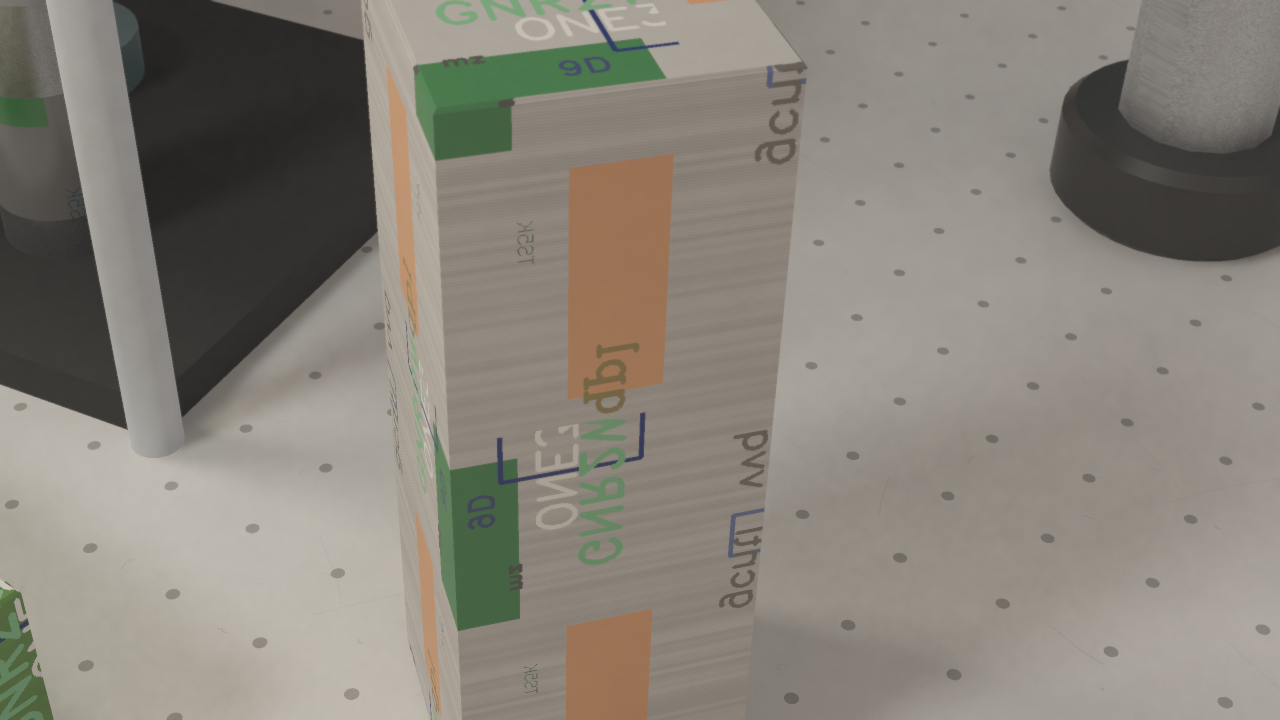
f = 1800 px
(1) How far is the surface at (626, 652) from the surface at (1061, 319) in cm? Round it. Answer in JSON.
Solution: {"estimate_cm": 26}
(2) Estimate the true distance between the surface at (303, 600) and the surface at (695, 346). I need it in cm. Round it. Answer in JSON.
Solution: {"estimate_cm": 19}
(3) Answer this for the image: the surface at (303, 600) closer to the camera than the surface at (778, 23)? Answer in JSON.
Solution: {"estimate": true}
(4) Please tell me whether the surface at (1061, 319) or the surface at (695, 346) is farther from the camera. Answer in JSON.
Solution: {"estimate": "surface at (1061, 319)"}
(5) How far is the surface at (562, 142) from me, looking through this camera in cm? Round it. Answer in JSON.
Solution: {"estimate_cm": 31}
